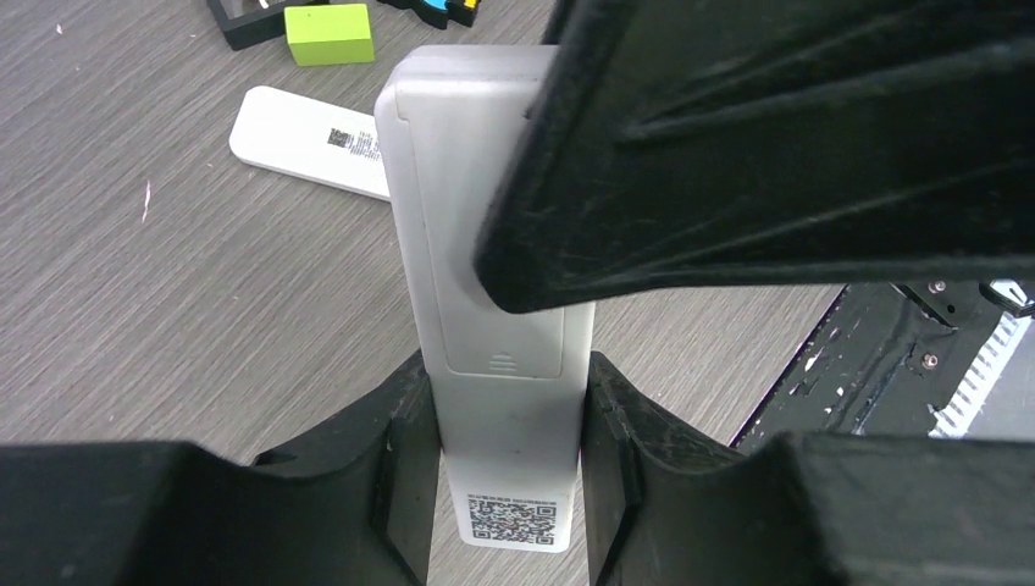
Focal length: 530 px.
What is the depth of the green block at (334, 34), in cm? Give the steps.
Physical size ≈ 5.0 cm
Edges: (287, 37), (369, 33)
Size in the image = √((369 − 287)² + (37 − 33)²) = 82 px
Distance = focal length × physical size / size in the image = 530 × 5.0 / 82 = 32.3 cm
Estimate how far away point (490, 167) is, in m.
0.082
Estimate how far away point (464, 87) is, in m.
0.074
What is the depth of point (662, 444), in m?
0.079
